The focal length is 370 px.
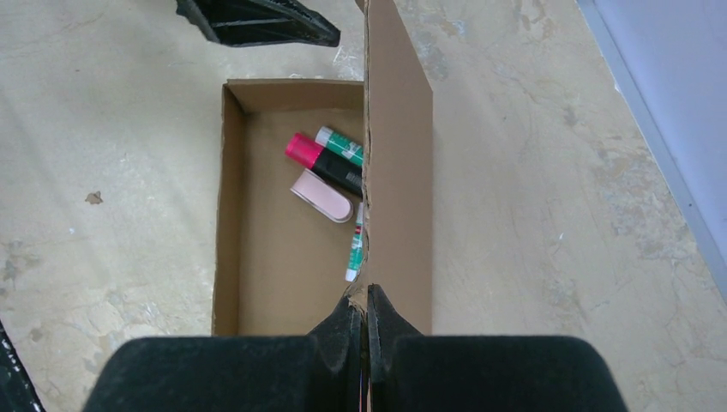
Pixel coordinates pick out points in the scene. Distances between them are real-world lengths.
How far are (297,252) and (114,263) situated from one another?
18.6 centimetres

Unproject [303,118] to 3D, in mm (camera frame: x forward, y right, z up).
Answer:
(398, -71, 98)

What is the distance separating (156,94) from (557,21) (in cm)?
45.4

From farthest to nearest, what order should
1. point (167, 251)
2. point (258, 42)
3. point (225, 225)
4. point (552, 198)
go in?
point (552, 198) > point (167, 251) > point (225, 225) > point (258, 42)

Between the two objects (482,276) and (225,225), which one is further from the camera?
(482,276)

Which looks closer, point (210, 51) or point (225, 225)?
point (225, 225)

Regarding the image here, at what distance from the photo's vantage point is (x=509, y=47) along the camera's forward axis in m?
0.420

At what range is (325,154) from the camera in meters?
0.375

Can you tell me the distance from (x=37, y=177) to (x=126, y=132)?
0.099 m

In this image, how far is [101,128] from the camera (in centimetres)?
38.1

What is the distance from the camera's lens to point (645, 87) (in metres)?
0.435

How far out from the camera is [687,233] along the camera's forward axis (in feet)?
1.403

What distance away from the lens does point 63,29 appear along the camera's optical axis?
383 millimetres

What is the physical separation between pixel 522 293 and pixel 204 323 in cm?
34.1

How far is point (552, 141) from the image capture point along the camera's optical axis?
419mm

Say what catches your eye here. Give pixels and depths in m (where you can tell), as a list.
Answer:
- box floor (274, 257): 0.388 m
- green-and-white stick (353, 252)
- red-and-black tube (321, 164): 0.373 m
- lid (399, 172)

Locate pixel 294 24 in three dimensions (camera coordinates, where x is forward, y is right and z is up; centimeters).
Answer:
(23.5, -4.8, 11.7)

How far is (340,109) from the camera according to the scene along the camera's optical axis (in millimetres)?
401
